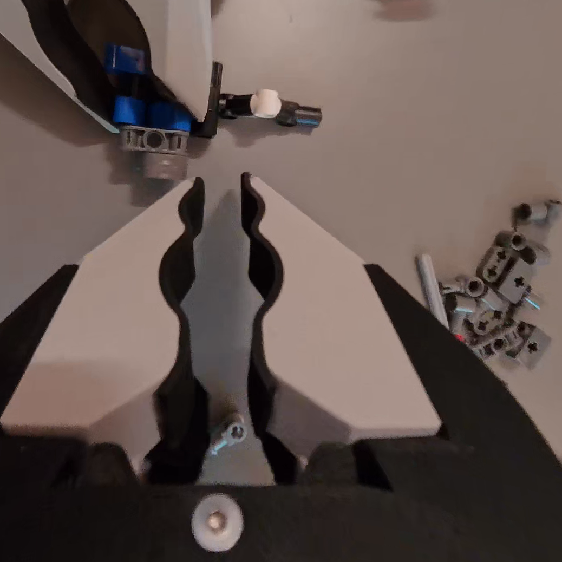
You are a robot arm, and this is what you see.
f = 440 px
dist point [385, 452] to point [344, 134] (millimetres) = 130
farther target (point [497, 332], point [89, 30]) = point [497, 332]
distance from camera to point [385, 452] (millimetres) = 67
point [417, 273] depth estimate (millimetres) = 188
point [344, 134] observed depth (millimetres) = 168
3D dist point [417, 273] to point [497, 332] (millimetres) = 40
